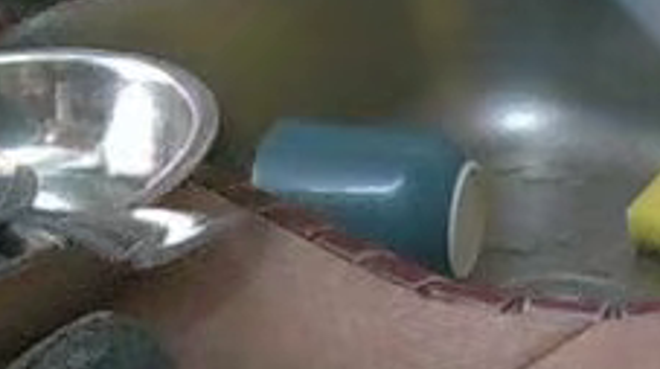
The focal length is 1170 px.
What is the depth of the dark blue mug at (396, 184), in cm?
51.6
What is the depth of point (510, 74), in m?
0.632
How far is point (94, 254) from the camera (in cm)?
24.1
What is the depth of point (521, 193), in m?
0.604
